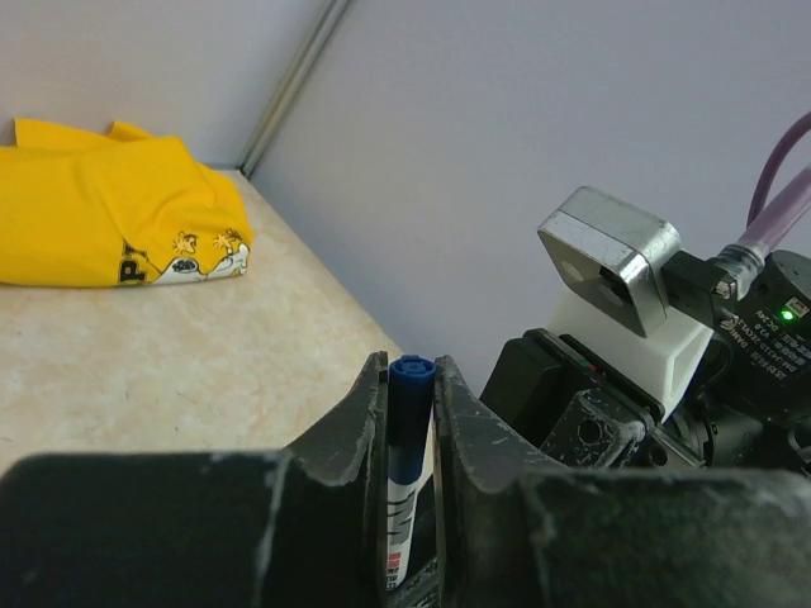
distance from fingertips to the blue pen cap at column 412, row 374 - 2.0 centimeters.
